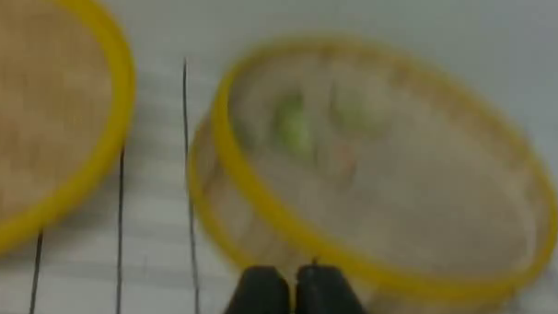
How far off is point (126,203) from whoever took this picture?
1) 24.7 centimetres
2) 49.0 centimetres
2
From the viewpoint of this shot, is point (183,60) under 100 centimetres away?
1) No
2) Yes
2
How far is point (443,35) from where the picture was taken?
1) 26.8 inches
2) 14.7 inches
1
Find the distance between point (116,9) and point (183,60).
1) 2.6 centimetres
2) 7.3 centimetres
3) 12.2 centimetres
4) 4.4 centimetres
2
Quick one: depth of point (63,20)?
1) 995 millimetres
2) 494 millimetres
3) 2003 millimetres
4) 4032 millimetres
2
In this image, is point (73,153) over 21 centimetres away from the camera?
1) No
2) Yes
2
